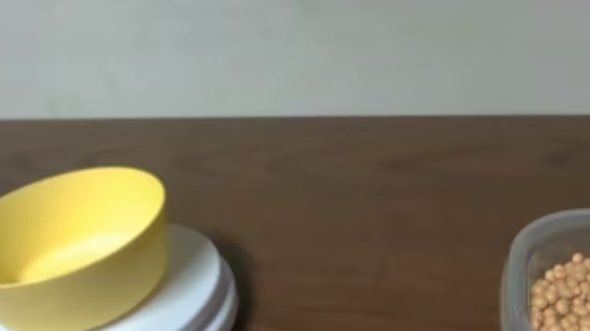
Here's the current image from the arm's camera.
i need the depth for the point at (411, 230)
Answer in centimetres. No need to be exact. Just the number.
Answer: 43
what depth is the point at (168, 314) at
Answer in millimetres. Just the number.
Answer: 330
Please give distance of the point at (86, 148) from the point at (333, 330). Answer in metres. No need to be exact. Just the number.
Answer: 0.41
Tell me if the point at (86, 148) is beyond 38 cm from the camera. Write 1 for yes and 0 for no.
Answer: 1
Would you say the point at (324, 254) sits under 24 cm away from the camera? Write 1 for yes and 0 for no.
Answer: 0
